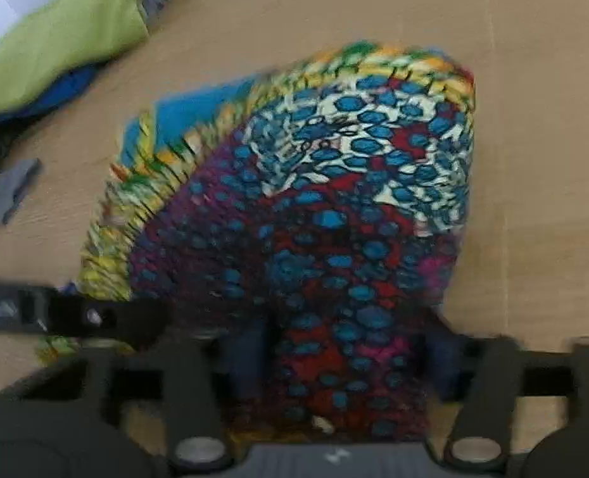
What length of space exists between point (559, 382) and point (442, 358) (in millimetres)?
27

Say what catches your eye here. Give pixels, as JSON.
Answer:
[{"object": "grey scrap", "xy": [6, 189]}]

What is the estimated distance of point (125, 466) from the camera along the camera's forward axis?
0.184 feet

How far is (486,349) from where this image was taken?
0.090 metres

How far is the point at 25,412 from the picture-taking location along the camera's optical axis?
6.5cm

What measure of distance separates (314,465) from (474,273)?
0.142 metres

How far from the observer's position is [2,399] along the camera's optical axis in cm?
6.8

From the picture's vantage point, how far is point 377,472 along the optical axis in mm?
56

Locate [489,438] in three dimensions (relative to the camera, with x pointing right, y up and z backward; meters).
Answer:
(0.028, -0.030, -0.061)

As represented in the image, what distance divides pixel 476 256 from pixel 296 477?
5.96 inches

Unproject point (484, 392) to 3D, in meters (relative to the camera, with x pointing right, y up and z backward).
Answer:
(0.033, -0.027, -0.073)

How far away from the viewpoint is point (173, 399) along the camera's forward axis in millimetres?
76

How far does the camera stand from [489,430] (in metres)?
0.062

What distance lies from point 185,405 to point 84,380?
2.6 cm

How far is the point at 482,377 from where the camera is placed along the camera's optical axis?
0.259ft
